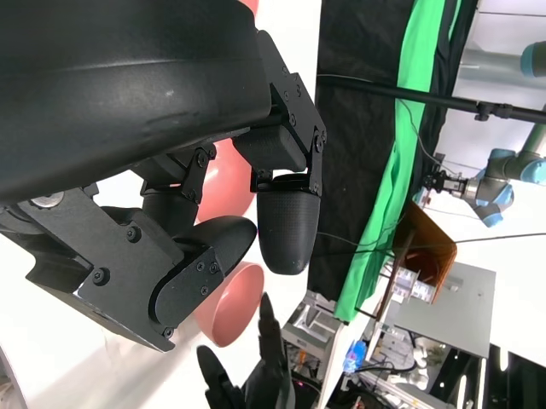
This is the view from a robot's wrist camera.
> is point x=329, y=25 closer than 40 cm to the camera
no
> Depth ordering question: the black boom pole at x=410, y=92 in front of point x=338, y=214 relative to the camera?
yes
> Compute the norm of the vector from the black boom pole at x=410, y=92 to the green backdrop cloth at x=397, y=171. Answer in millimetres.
223 mm
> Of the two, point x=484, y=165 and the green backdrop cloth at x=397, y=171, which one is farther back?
point x=484, y=165
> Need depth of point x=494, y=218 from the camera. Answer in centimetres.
127.9 cm
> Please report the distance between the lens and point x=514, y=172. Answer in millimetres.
1020 mm
